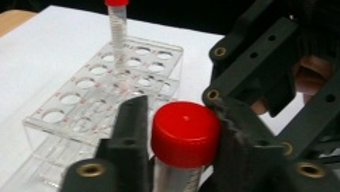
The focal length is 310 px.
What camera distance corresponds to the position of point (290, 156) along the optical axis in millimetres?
100

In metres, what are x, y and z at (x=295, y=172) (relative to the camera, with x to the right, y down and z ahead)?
(0.027, 0.017, 0.066)

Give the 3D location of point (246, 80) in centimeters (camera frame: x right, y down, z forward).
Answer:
(3.1, -0.6, 12.9)

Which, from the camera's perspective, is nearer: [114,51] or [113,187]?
[113,187]

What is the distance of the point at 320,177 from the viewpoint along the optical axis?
6.6 cm

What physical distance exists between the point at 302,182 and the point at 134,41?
0.28 metres

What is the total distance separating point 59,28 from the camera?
495 mm

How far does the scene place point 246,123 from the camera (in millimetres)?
79

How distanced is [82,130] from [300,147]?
15.7 centimetres

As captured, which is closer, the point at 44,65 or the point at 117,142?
the point at 117,142

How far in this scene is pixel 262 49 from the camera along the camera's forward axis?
13.2 centimetres

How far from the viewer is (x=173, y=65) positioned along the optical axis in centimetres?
29.5

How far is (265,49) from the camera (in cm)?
13.1

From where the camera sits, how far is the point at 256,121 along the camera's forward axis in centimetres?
8.1

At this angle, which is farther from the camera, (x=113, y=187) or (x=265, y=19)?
(x=265, y=19)

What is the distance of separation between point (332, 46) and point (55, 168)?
23.8cm

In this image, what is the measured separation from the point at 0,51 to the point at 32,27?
84 millimetres
